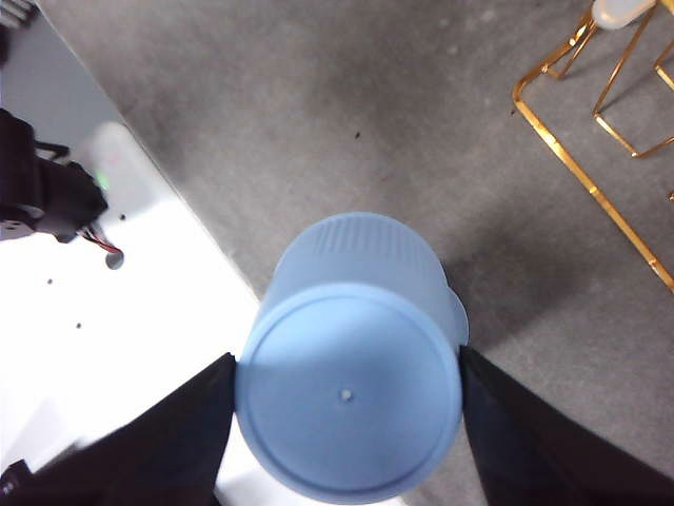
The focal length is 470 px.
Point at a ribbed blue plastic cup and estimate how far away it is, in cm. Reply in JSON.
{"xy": [353, 402], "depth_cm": 12.0}
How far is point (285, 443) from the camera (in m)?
0.122
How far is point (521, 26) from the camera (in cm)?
37.0
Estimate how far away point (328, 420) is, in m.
0.121
